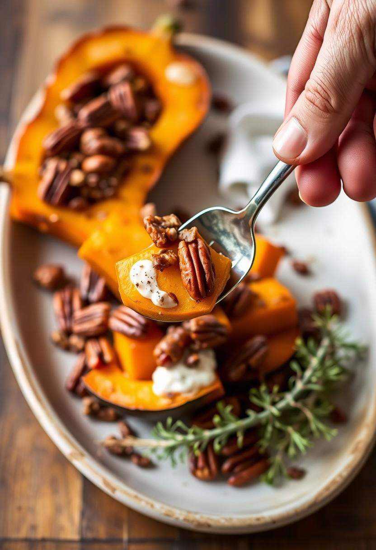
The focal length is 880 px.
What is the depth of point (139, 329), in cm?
44.2
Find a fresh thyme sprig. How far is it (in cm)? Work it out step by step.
Pixel: (274, 406)
Edges: (160, 458), (361, 351)
Size in pixels = sqrt((361 - 160)^2 + (458 - 351)^2) = 228 px
True size ≈ 11.6 cm
Depth = focal length * true size / size in pixels = 880 * 11.6 / 228 = 44.8 cm
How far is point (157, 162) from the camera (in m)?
0.503
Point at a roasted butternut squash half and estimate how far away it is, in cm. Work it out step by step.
Pixel: (116, 134)
Edges: (33, 225), (170, 40)
Size in pixels = sqrt((170 - 33)^2 + (225 - 40)^2) = 230 px
True size ≈ 13.1 cm
Depth = focal length * true size / size in pixels = 880 * 13.1 / 230 = 50.1 cm
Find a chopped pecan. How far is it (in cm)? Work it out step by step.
Pixel: (196, 268)
Edges: (191, 242), (202, 298)
Size in pixels = sqrt((202 - 191)^2 + (298 - 242)^2) = 57 px
True size ≈ 2.5 cm
Depth = focal length * true size / size in pixels = 880 * 2.5 / 57 = 38.6 cm
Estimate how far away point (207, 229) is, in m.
0.423
